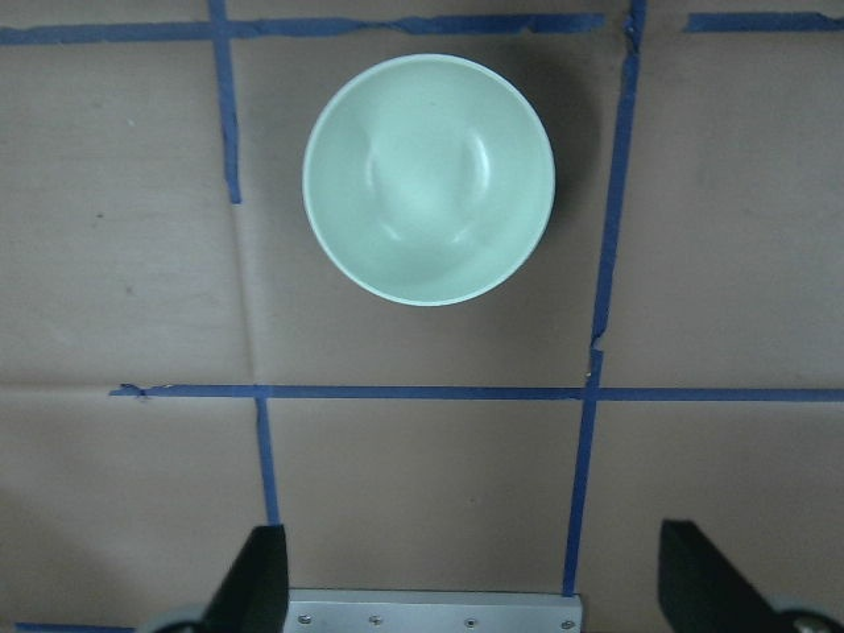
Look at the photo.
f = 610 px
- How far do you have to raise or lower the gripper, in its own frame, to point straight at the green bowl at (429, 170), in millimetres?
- Up: 127 mm
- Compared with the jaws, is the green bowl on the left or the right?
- Left
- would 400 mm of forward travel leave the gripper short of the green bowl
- No
